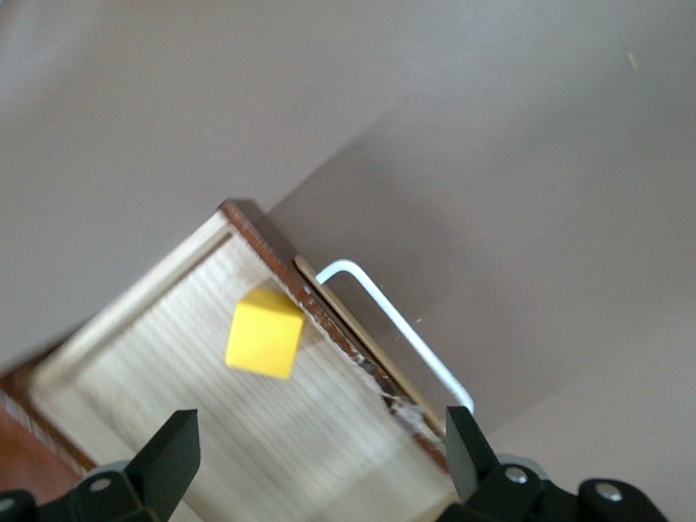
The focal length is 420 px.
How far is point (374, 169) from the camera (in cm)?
42.0
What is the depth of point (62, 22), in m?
0.410
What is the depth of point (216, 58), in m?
0.407
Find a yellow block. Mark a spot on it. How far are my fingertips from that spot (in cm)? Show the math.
Where the fingertips would meet: at (322, 415), depth ≈ 16.4 cm
Yellow block: at (266, 323), depth ≈ 29.7 cm
Ahead = object depth − fingertip depth = 29.7 − 16.4 = 13.3 cm
Right of the fingertips ≈ -4.8 cm
Down from the fingertips ≈ -1.7 cm
Straight-line distance = √(ahead² + right² + down²) = √(13.3² + (-4.8)² + (-1.7)²) = 14.2 cm
